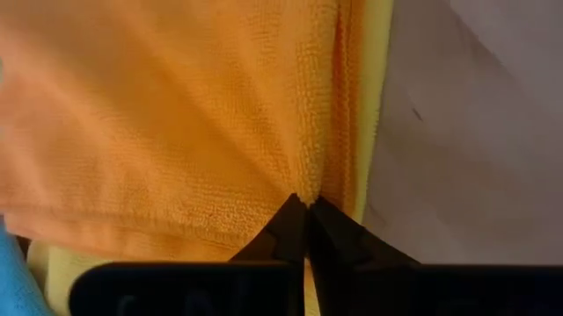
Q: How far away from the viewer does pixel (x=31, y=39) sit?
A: The z-distance from the camera to pixel (x=31, y=39) is 5.9 in.
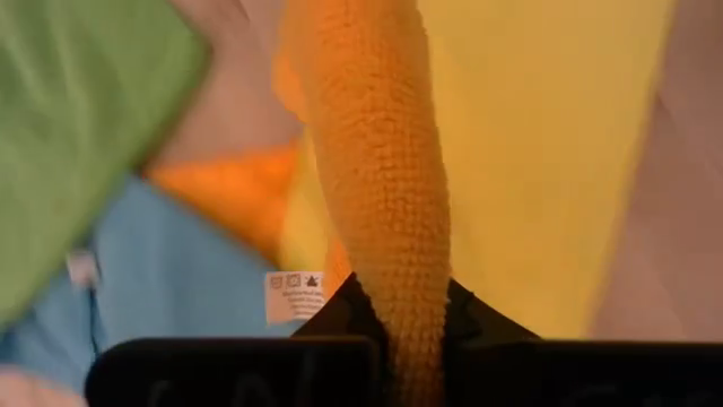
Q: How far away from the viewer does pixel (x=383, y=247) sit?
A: The z-distance from the camera to pixel (x=383, y=247) is 2.9 in.
